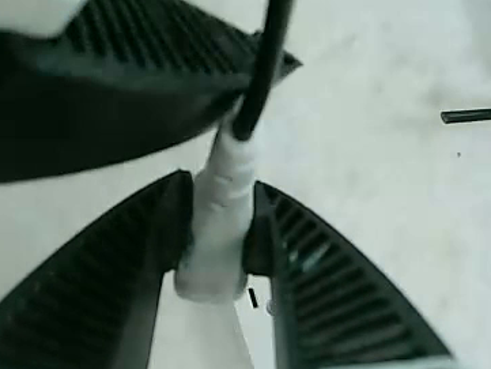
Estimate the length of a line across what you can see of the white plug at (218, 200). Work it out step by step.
Real size ~ 1.2 cm
Edge pixels: (194, 198), (253, 205)
Size in the image = sqrt((253 - 194)**2 + (205 - 198)**2) = 59 px
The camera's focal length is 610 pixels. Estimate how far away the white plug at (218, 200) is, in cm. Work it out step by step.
Distance = focal length * real size / size in the image = 610 * 1.2 / 59 = 12.4 cm
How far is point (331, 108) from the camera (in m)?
0.249
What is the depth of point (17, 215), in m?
0.228
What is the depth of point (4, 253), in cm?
22.4
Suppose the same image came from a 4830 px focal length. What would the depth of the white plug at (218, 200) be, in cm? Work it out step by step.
Distance = focal length * real size / size in the image = 4830 * 1.2 / 59 = 98.2 cm
